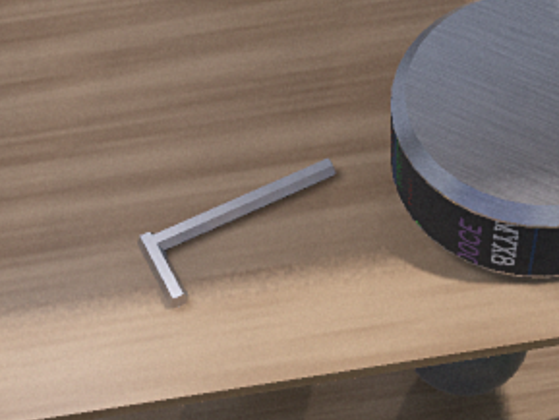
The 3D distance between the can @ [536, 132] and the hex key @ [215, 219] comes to 9.8 cm.
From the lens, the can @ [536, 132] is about 37.8 cm away.
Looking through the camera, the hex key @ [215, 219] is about 40.5 cm away.
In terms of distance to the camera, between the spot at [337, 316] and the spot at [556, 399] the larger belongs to the spot at [556, 399].
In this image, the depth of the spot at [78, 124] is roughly 43.5 cm.
